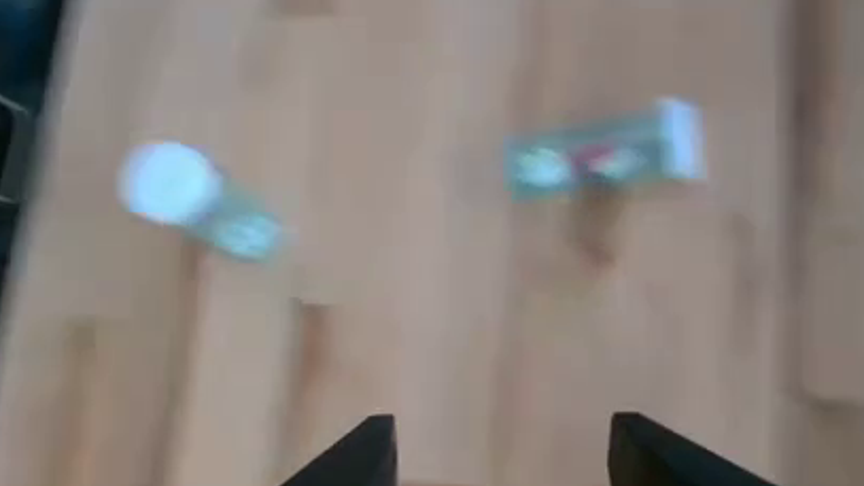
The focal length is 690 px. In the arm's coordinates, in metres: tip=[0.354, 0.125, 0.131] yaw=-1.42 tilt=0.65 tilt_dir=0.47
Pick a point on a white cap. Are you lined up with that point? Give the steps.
White cap: at (168, 181)
Going straight down, the gripper lands at: (572, 472)
Gap right in the picture ≈ -0.122 m
Gap up in the picture ≈ 0.091 m
Picture right, in the arm's axes = (cos(yaw), sin(yaw)) = (cos(-1.42), sin(-1.42)) = (0.150, -0.989)
Picture up, in the arm's axes = (-sin(yaw), cos(yaw)) = (0.989, 0.150)
Move = gap right × picture right + gap up × picture up = -0.122 × (0.150, -0.989) + 0.091 × (0.989, 0.150) = (0.072, 0.134) m
New position = tip + move = (0.354, 0.125) + (0.072, 0.134) = (0.426, 0.259) m
Length of the move = √(0.072² + 0.134²) = 0.152 m
Lined up (within 0.02 m)? 0.152 ≥ 0.02, so no
